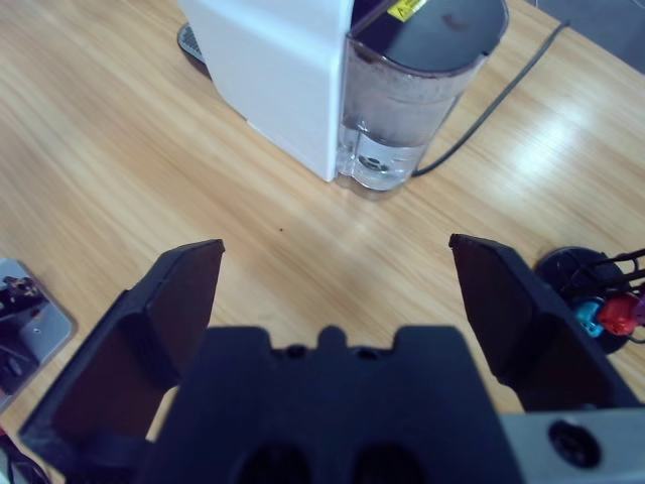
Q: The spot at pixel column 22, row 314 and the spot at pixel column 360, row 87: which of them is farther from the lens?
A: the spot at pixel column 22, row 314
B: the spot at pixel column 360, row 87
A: A: the spot at pixel column 22, row 314
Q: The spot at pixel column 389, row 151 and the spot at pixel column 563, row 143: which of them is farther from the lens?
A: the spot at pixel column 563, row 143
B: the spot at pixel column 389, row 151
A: A: the spot at pixel column 563, row 143
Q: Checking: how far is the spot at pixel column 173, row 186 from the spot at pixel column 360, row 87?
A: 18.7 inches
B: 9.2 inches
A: B: 9.2 inches
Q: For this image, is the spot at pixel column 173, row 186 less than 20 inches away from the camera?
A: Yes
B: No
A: A: Yes
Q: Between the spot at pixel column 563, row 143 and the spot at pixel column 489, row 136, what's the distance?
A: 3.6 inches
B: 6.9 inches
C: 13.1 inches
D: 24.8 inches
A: A: 3.6 inches
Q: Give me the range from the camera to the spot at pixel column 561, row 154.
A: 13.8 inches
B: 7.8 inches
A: A: 13.8 inches
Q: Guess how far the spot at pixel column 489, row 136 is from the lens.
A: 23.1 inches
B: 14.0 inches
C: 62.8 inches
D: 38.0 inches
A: B: 14.0 inches
